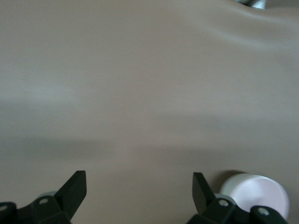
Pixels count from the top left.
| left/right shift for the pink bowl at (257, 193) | right by 22.0 cm |
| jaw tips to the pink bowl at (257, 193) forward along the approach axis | 18.2 cm |
